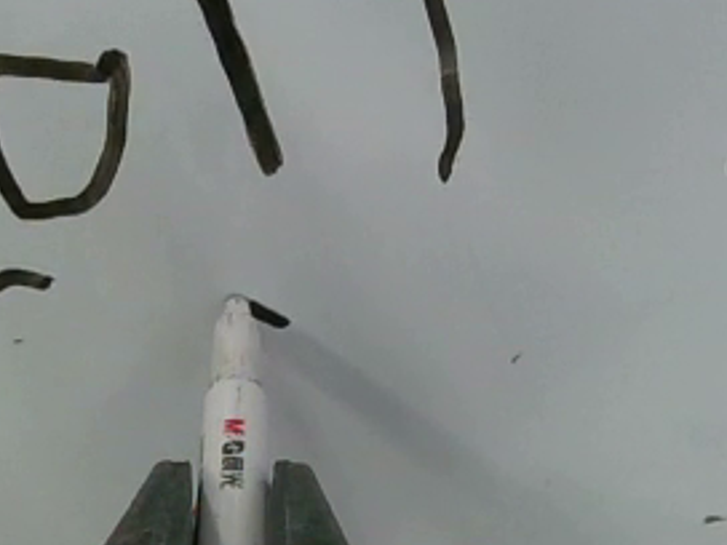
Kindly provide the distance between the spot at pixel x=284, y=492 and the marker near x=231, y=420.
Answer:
approximately 2.6 cm
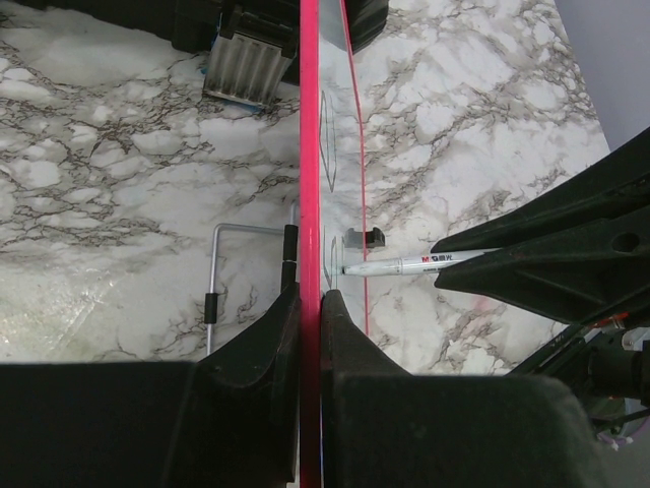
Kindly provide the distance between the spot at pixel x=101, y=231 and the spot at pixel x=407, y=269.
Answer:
approximately 25.2 cm
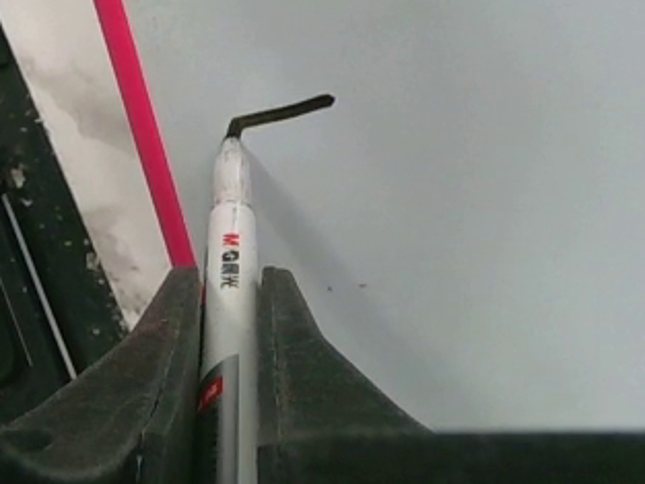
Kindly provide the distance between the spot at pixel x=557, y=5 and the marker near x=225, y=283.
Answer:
approximately 8.9 cm
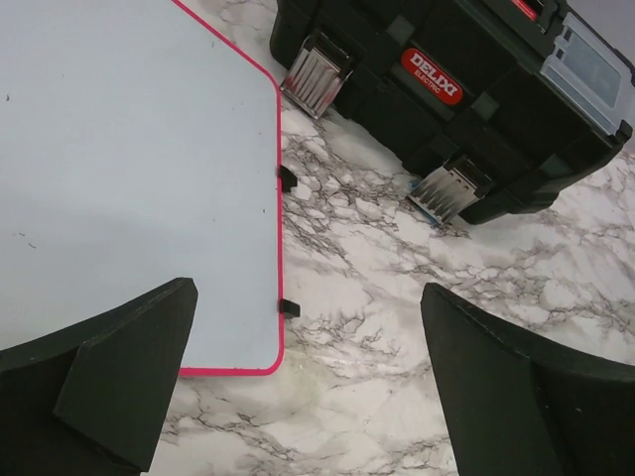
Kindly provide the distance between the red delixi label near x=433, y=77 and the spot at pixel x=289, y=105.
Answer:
approximately 18.7 cm
